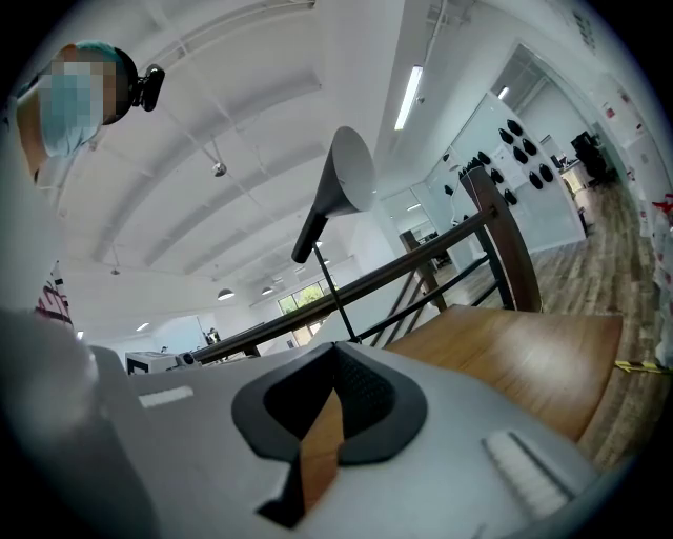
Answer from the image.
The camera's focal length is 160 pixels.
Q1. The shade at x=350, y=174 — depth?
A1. 0.260 m.

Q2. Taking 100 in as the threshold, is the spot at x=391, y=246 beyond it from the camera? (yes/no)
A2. Yes.

